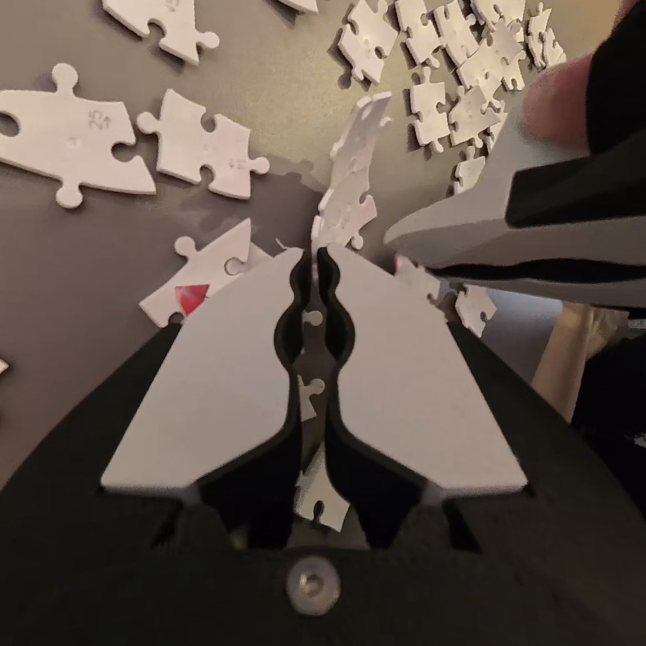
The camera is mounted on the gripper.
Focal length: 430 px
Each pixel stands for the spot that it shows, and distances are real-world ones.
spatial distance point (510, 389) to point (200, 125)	11.3 cm
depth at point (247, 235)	13.3 cm
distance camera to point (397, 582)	5.2 cm
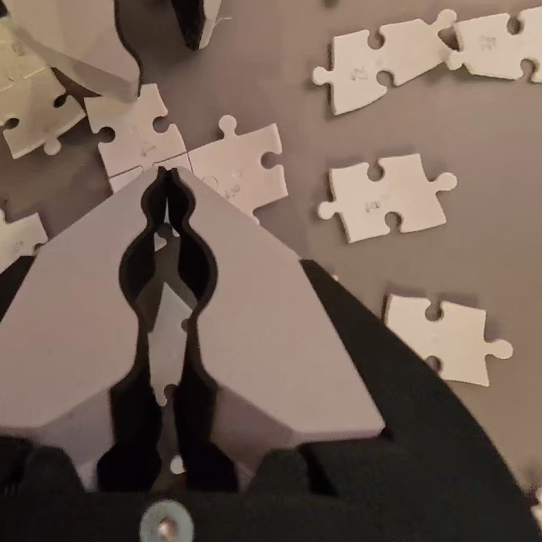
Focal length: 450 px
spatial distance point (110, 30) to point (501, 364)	15.5 cm
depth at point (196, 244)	10.0 cm
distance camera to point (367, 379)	7.9 cm
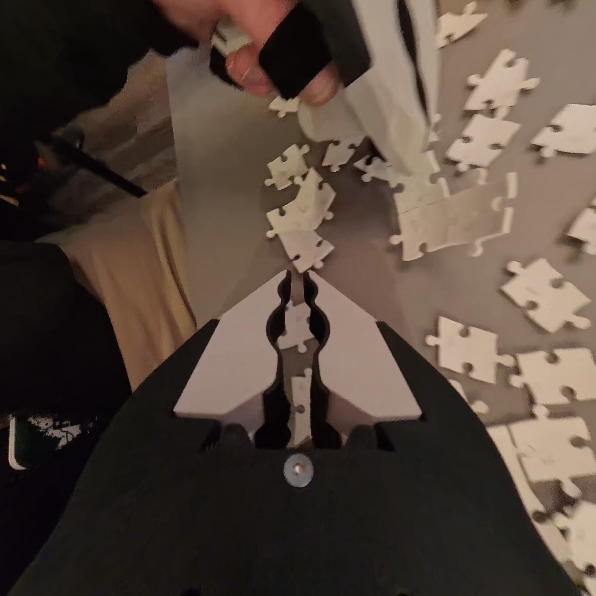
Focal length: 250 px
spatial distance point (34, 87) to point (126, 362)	19.5 cm
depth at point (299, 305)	17.5 cm
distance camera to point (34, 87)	15.3 cm
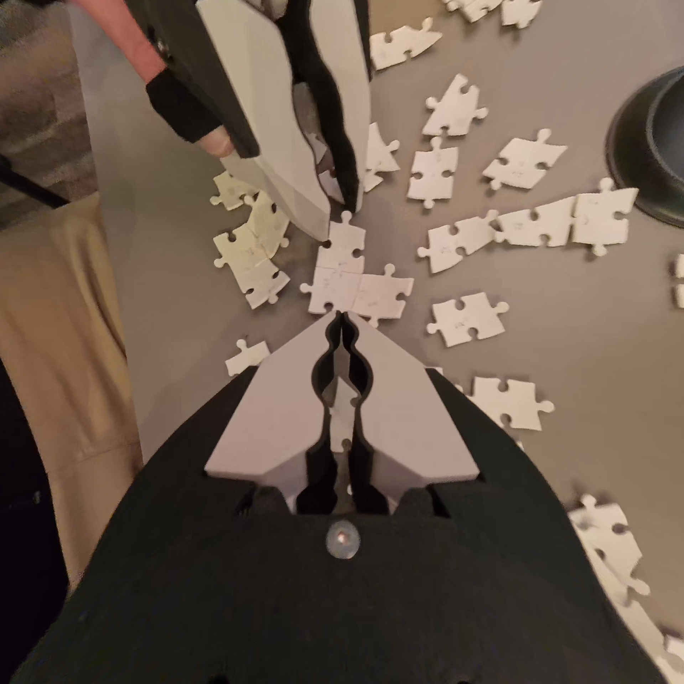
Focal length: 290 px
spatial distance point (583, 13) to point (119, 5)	23.6 cm
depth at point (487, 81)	17.0 cm
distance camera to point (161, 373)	18.5 cm
